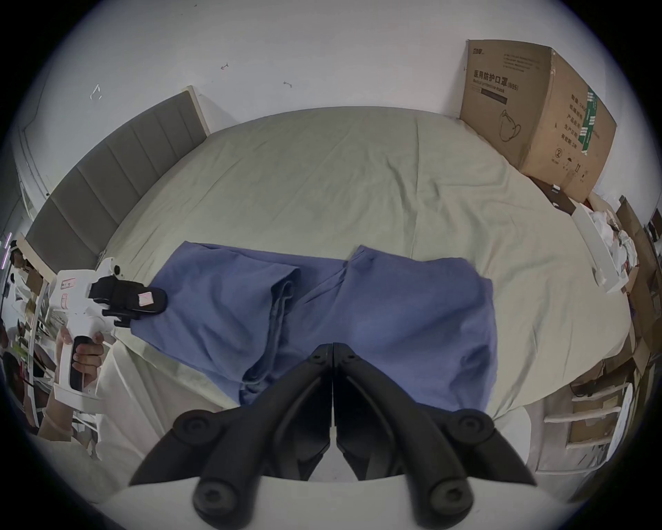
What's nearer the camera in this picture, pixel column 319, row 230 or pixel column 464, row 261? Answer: pixel column 464, row 261
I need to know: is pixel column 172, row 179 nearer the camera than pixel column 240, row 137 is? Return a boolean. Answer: true
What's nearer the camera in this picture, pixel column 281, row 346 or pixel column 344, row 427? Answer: pixel column 344, row 427
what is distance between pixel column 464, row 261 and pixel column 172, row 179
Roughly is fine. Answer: 0.91 meters
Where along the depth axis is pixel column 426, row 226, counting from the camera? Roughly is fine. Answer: 0.28 meters
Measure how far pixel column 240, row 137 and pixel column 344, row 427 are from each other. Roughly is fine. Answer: 0.94 meters
